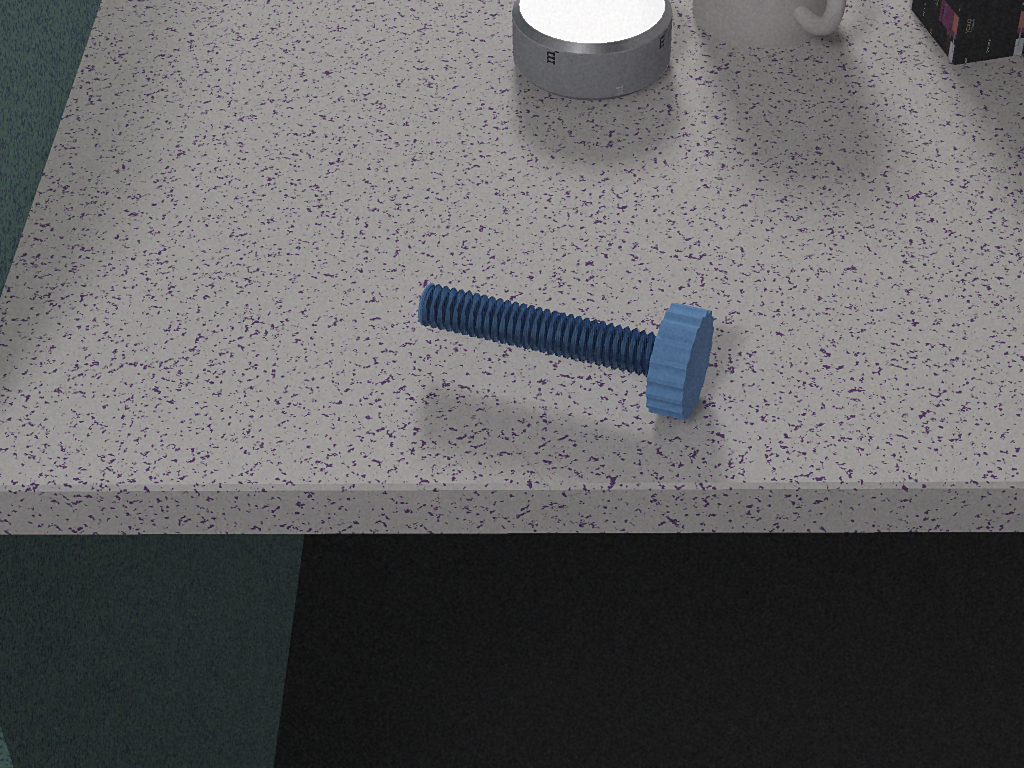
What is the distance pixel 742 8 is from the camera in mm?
1019

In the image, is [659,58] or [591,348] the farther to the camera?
[659,58]

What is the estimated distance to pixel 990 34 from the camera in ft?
3.303

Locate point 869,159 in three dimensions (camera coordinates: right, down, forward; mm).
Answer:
(180, -113, 953)

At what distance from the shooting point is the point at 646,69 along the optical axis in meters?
0.991

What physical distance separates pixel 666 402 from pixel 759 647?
41.99 inches

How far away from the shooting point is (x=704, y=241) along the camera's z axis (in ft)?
2.970

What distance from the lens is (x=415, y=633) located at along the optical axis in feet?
6.026

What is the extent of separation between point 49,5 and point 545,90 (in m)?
0.260

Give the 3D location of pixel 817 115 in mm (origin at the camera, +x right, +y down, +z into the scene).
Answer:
(159, -139, 983)

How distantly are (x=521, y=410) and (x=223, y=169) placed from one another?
0.237m

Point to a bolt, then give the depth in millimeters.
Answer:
[588,341], 807 millimeters

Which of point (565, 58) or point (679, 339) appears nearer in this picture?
point (679, 339)

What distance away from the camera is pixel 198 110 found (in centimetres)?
99.7

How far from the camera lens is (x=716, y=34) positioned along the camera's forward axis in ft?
3.411

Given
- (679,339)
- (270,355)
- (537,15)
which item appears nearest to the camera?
(679,339)

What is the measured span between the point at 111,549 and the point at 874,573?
0.986 meters

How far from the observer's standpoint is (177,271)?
89.6 centimetres
